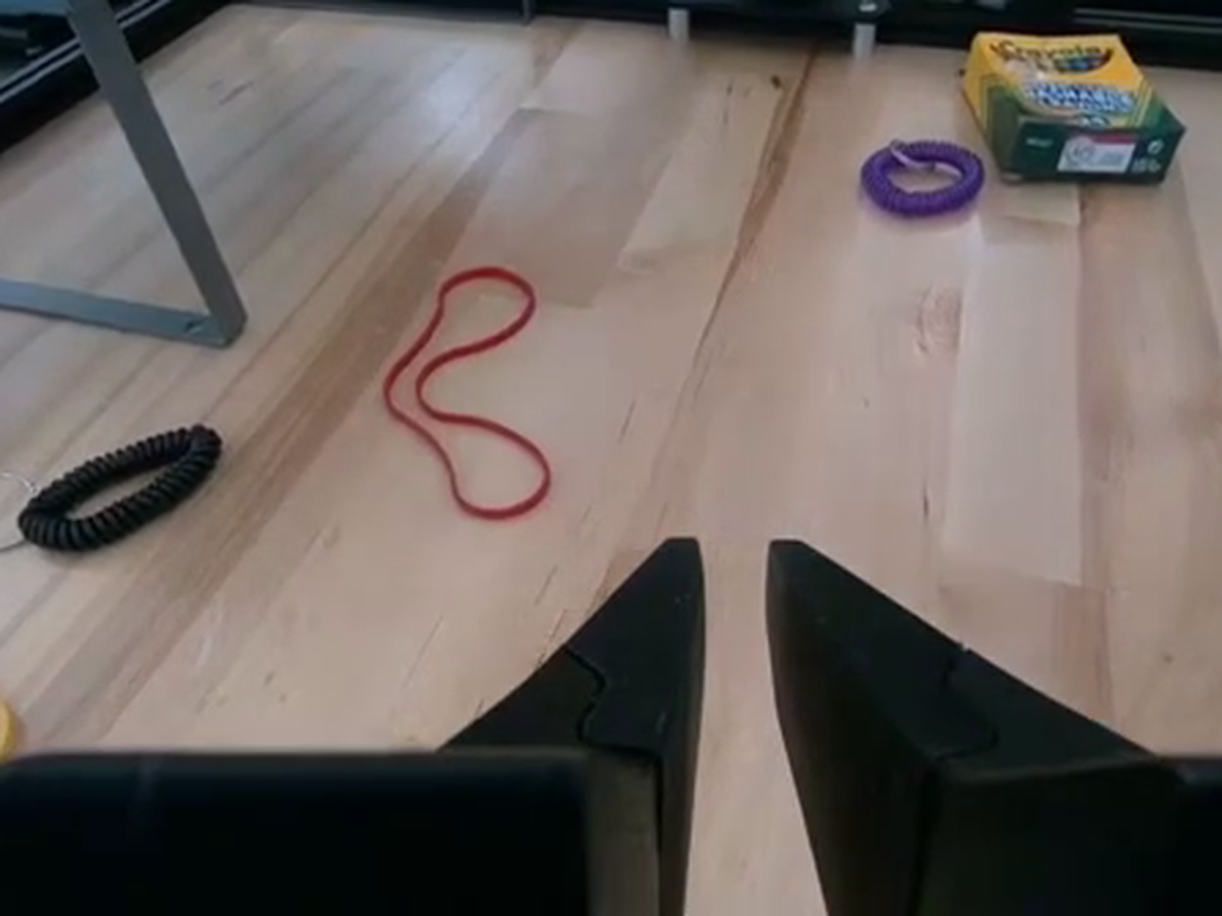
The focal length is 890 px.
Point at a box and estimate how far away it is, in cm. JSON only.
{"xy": [1078, 124], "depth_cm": 38.2}
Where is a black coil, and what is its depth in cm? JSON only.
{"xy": [179, 452], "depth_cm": 29.4}
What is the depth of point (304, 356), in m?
0.334
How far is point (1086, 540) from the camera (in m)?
0.263
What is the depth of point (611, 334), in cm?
33.6
